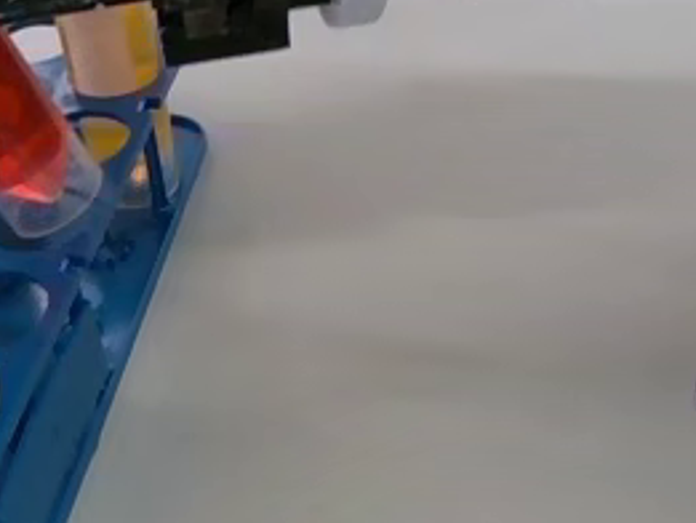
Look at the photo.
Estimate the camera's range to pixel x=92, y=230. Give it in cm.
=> 26.0 centimeters
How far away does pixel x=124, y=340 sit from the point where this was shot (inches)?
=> 11.6 inches
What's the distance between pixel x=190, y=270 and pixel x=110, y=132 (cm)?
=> 5.2 centimeters
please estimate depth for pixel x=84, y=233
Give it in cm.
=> 25.8 centimeters
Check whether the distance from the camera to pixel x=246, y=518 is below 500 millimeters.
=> Yes
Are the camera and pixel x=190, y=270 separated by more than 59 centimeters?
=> No
